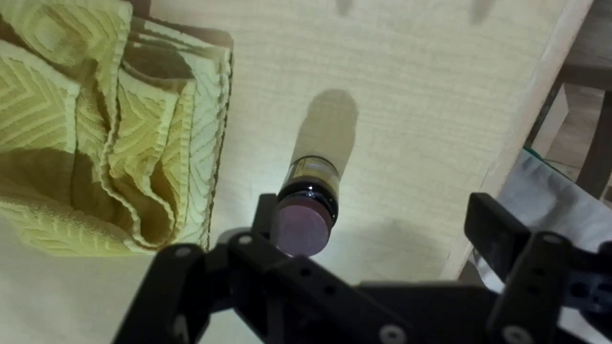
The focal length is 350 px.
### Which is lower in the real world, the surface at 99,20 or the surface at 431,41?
the surface at 431,41

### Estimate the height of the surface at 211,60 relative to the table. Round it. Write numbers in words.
one inch

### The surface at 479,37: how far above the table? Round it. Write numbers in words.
zero inches

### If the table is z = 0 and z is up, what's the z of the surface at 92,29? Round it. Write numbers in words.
one inch

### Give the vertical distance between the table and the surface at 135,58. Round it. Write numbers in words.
one inch

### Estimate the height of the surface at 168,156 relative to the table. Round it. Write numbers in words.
one inch

